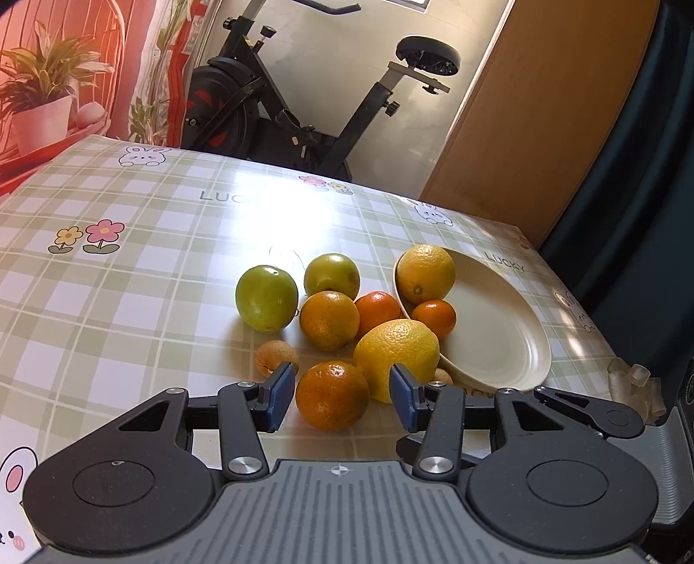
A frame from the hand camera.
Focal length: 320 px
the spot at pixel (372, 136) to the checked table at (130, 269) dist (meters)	1.282
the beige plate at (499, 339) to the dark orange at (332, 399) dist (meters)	0.221
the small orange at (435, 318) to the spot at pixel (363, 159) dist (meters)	1.255
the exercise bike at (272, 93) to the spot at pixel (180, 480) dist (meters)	1.148
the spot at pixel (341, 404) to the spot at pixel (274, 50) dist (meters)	1.428
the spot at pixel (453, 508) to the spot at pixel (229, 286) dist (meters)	0.238
